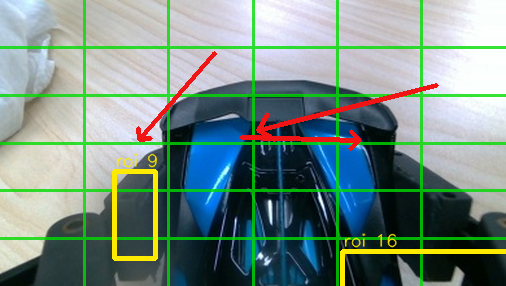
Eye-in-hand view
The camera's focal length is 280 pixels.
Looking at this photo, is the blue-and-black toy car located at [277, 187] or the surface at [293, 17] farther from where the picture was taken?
the surface at [293, 17]

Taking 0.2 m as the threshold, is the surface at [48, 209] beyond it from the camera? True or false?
false

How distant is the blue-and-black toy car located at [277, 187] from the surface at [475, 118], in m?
around 0.115 m

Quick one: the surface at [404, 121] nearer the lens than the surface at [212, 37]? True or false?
true

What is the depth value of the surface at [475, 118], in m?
around 0.132 m

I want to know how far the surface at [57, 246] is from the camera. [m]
around 0.053 m

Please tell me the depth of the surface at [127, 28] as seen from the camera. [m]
around 0.179 m

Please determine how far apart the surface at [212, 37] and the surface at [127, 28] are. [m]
around 0.057 m

